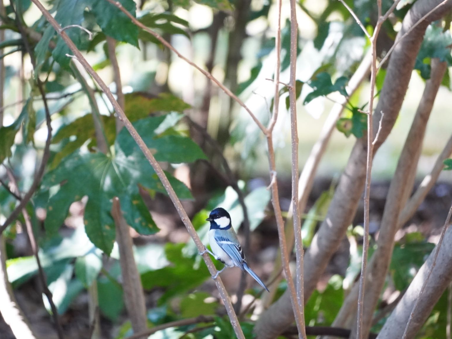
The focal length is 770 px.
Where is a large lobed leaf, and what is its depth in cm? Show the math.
Pixel: (119, 180)
Edges: (45, 226), (188, 138)
Span in pixels = √((188 − 45)² + (226 − 138)²) = 168 px
Physical span ≈ 24.4 cm
Distance from the camera = focal length × physical span / span in pixels = 770 × 24.4 / 168 = 111.8 cm
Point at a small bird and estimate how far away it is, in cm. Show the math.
Pixel: (227, 244)
Edges: (210, 212), (268, 291)
Span in pixels = √((268 − 210)² + (291 − 212)²) = 98 px
Physical span ≈ 14.9 cm
Distance from the camera = focal length × physical span / span in pixels = 770 × 14.9 / 98 = 117.1 cm
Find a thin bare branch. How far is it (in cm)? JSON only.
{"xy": [12, 215], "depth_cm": 108.2}
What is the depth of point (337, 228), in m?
1.14
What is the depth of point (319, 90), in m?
1.09
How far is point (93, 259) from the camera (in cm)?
134.0
